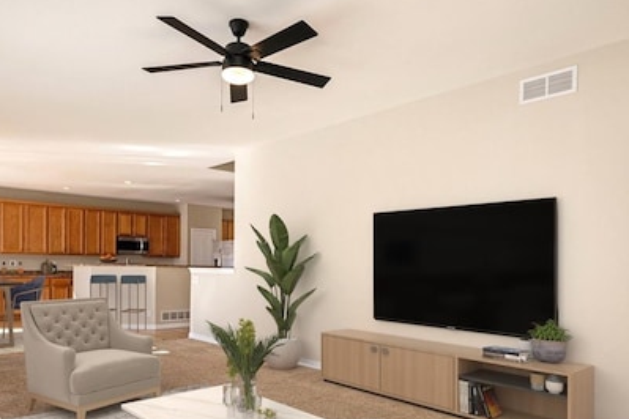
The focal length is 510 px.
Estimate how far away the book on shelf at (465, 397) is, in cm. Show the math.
Edge pixels: (464, 380), (465, 414)
Actual size ≈ 26.2 cm
Size in pixels = sqrt((465 - 464)^2 + (414 - 380)^2) = 34 px
Distance from the camera = focal length * actual size / size in pixels = 510 * 26.2 / 34 = 393.0 cm
